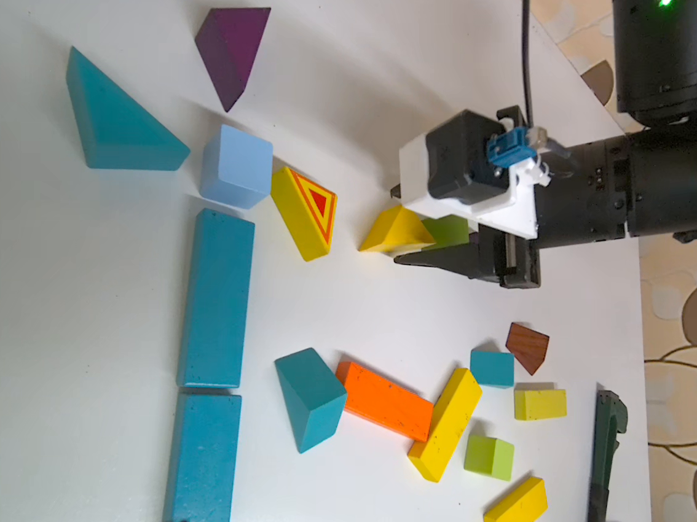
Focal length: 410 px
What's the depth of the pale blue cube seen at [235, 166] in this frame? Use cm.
22.0 centimeters
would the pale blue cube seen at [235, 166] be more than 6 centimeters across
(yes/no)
No
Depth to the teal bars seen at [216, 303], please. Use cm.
22.1 centimeters
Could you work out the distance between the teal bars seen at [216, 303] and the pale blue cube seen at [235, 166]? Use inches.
2.7 inches
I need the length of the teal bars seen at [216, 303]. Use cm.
9.0 centimeters
